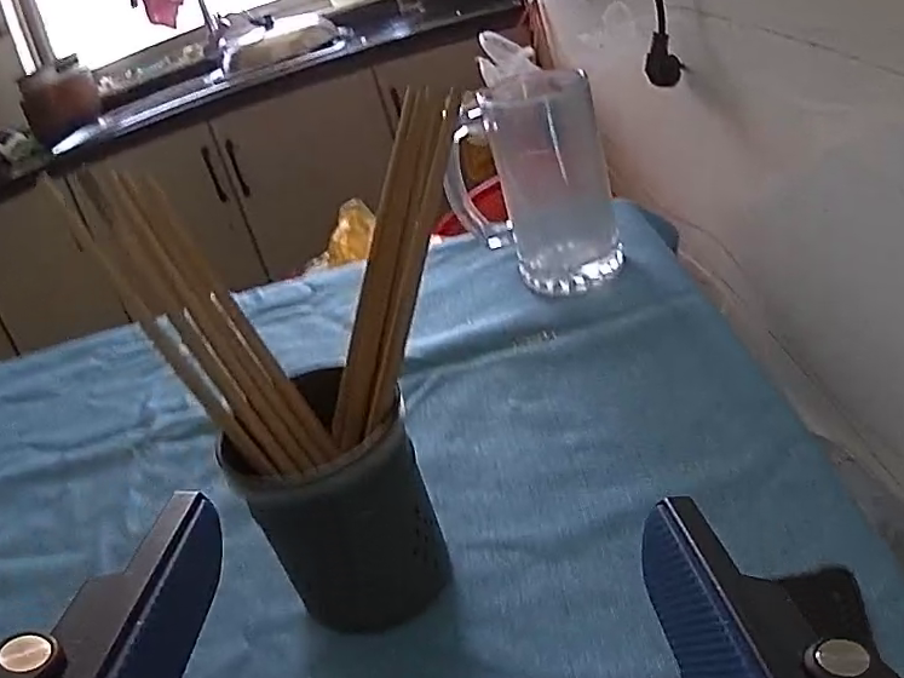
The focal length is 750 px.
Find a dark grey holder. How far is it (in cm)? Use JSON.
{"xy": [352, 529], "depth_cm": 28.8}
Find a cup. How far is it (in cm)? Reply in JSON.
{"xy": [540, 119], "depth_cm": 48.6}
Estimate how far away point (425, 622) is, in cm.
31.5
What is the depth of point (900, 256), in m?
0.40
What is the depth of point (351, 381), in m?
0.31
